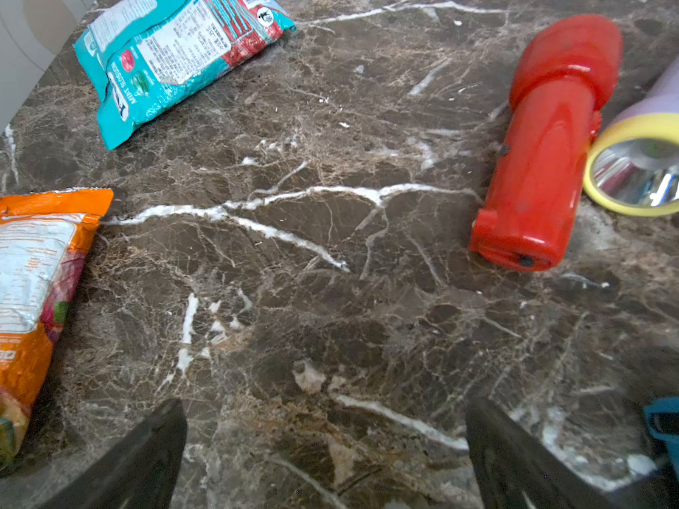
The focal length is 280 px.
In this image, which is closer: point (x=483, y=291) or point (x=324, y=214)?
I'd say point (x=483, y=291).

distance from camera to point (x=453, y=112)?
Roughly 19.1 centimetres.

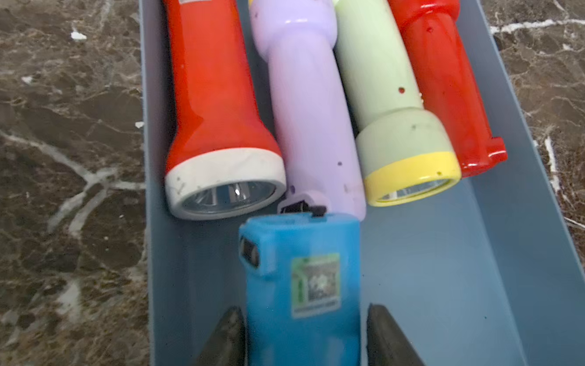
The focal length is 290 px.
In this image, which is closer: point (x=578, y=189) or point (x=544, y=306)?
I'd say point (x=544, y=306).

distance from camera to point (x=539, y=260)?
Roughly 15.2 centimetres.

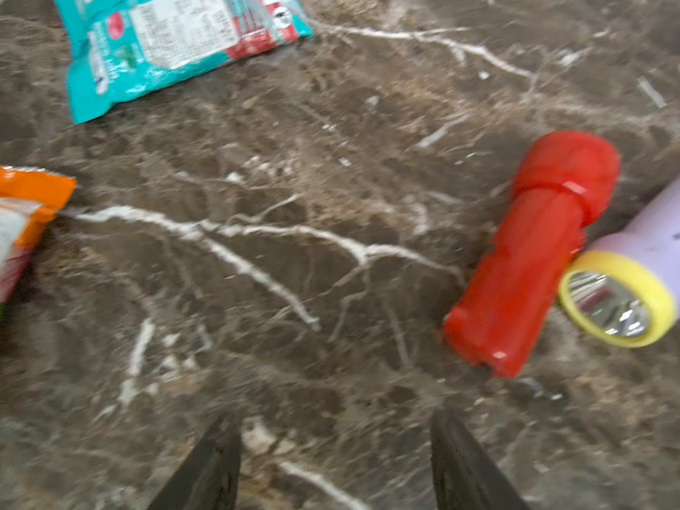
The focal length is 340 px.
In this image, which is closer: point (x=91, y=270) or point (x=666, y=166)?
I'd say point (x=91, y=270).

distance from camera to point (x=441, y=353)?
Roughly 18.2 centimetres.

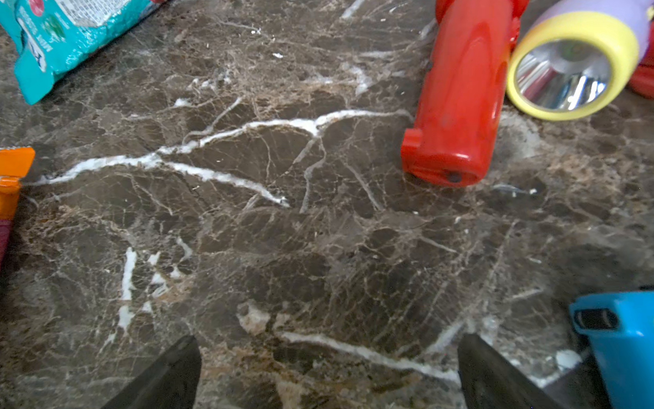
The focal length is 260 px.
In this image, which is closer: point (x=114, y=192) or point (x=390, y=216)?
I'd say point (x=390, y=216).

distance from camera to point (x=281, y=145)?
Roughly 15.5 centimetres.

